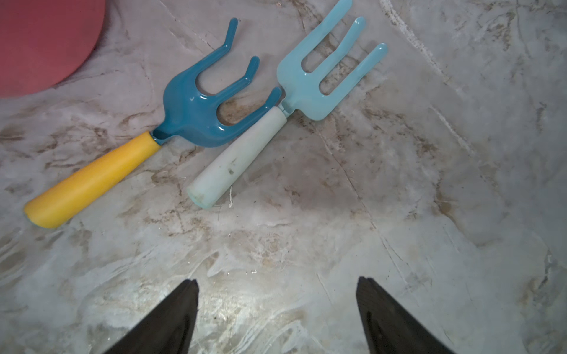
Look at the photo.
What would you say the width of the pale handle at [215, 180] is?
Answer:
roughly 2.3 centimeters
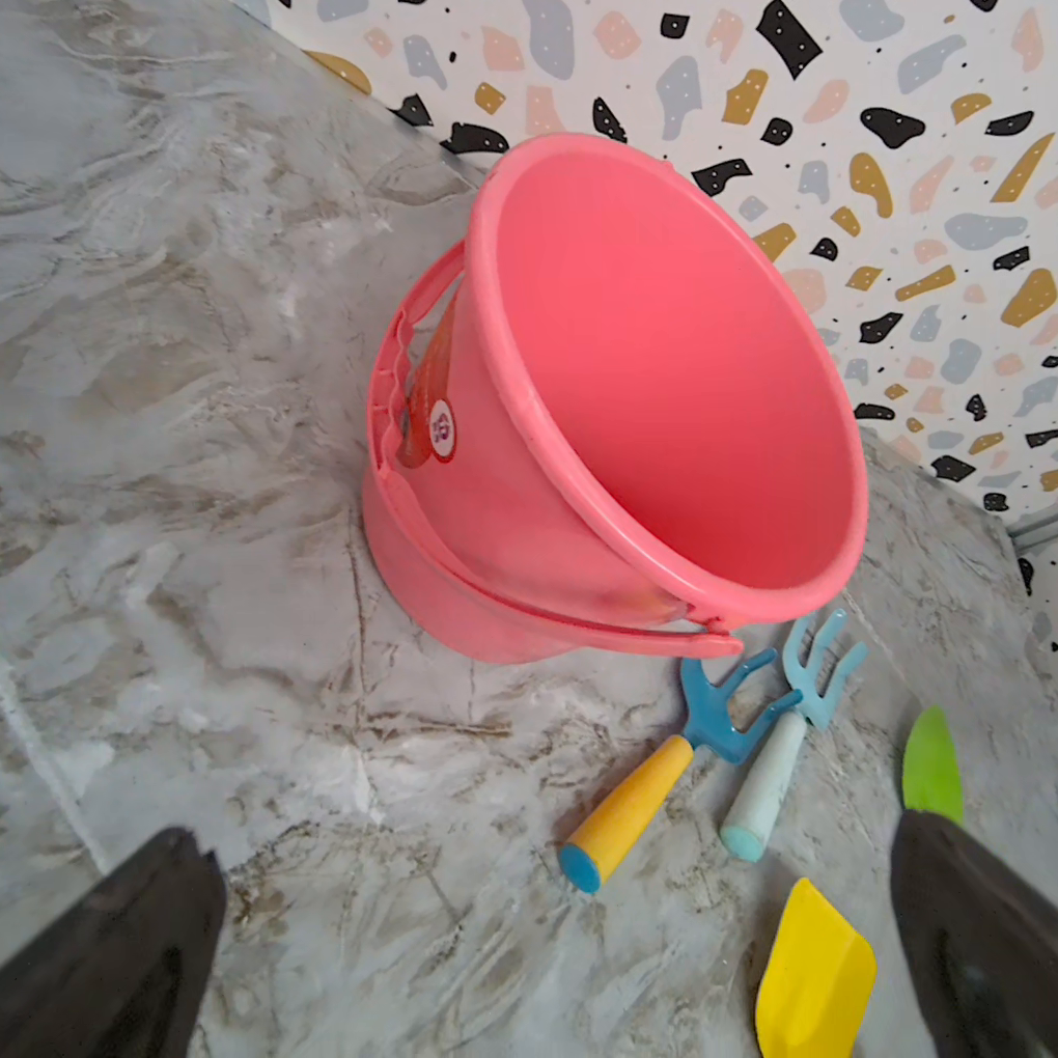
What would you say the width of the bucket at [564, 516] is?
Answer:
roughly 22.6 centimeters
